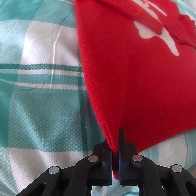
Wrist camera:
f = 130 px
**Question:** Depth reading at the spot at (x=75, y=114)? A rough figure will do.
**Answer:** 13 cm

**Question:** the camera and the red knit sweater near (x=135, y=70) more than 40 cm apart?
**Answer:** no

**Question:** Give me the range from the camera to the spot at (x=80, y=68). A rough figure will do.
**Answer:** 15 cm

**Question:** Tell me if the spot at (x=164, y=98) is beyond 40 cm from the camera.
**Answer:** no

**Question:** The spot at (x=63, y=32) vs the spot at (x=57, y=109): how much deeper into the scene is the first? A rough figure will do.
**Answer:** 3 cm

**Question:** Which is more close to camera, the spot at (x=77, y=24) or the spot at (x=69, y=87)?
**Answer:** the spot at (x=69, y=87)

**Question:** Calculate the distance from the red knit sweater near (x=135, y=70) to the spot at (x=63, y=32). A rough figure will do.
**Answer:** 12 cm

**Question:** How far apart are the spot at (x=164, y=98) and the spot at (x=80, y=68) in real space, point to point? A rough figure will do.
**Answer:** 13 cm

